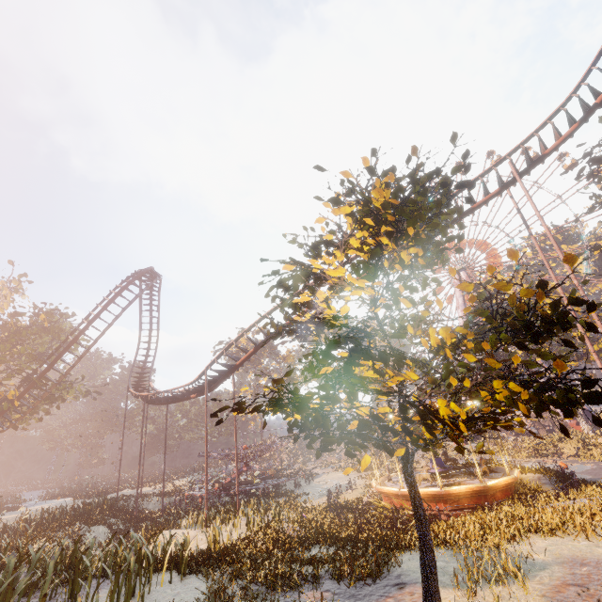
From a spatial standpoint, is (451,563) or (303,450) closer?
(451,563)

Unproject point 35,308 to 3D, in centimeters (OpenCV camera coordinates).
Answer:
(-2515, 67, 2848)

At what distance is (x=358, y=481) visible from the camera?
90.0 ft

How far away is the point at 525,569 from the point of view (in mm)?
6555

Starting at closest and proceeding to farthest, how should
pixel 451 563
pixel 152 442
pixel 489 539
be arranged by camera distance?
pixel 451 563 < pixel 489 539 < pixel 152 442

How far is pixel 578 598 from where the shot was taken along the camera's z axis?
17.6 ft

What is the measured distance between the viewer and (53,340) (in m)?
30.5

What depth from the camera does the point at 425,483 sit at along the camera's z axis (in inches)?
610

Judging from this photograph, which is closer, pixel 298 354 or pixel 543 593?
pixel 543 593

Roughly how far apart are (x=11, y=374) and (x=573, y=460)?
4733 centimetres

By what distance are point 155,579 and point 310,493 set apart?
63.9 feet

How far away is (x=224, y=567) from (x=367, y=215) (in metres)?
10.0

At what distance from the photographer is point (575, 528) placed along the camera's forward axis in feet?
26.5

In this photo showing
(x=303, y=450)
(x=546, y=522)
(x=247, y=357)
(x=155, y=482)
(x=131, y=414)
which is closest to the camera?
(x=546, y=522)

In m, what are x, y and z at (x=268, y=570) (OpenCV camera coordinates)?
(-0.82, 6.77, 7.56)

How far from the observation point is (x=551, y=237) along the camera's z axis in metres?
14.9

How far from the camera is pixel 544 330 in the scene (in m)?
3.80

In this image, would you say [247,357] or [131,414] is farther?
[131,414]

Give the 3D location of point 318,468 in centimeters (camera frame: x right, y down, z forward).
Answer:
(244, 2359, 4228)

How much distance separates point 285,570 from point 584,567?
6.53 metres

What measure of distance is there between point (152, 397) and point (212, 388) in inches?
417

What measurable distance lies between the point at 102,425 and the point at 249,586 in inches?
3104

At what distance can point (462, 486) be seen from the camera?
1404 cm
